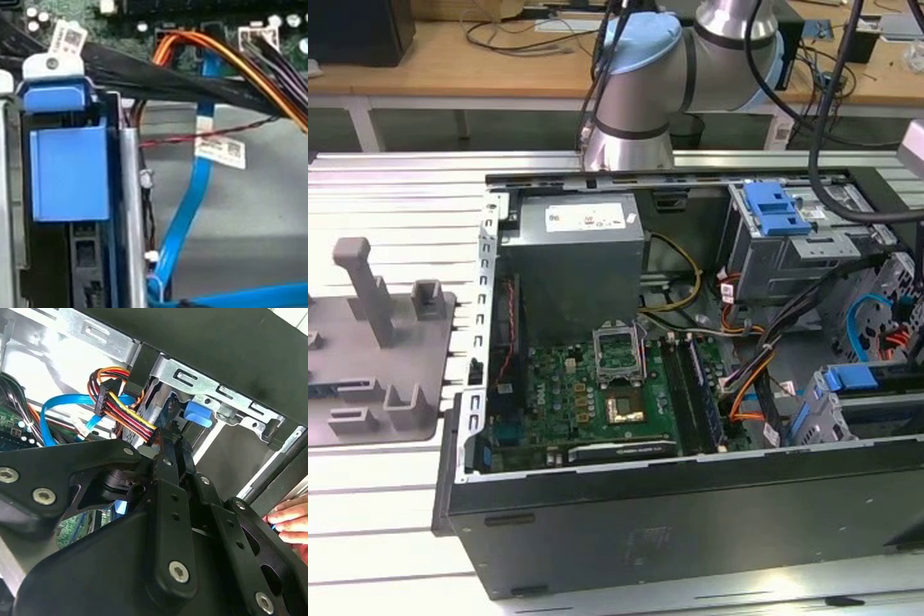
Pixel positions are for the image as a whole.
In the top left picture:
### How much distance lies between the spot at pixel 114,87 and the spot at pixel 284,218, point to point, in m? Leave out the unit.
0.13

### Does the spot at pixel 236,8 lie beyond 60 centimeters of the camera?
no

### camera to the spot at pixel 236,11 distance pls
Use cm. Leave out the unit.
31

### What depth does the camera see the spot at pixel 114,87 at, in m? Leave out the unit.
0.25

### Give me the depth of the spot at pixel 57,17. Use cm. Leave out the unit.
31

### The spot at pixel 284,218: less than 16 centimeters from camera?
no

